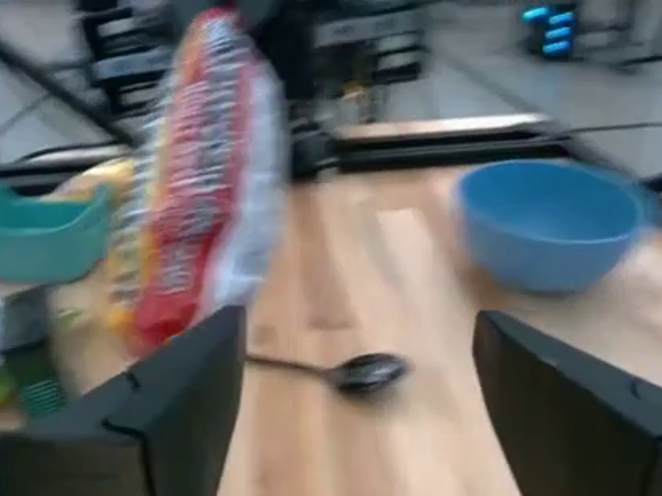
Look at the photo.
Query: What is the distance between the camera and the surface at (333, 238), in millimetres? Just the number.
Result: 525
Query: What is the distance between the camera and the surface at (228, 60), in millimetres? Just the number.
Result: 180
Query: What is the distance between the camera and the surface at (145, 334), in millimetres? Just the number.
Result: 148
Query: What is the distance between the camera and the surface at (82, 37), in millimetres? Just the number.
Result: 280
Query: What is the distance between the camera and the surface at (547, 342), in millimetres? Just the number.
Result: 88
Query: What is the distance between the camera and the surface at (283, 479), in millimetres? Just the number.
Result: 296
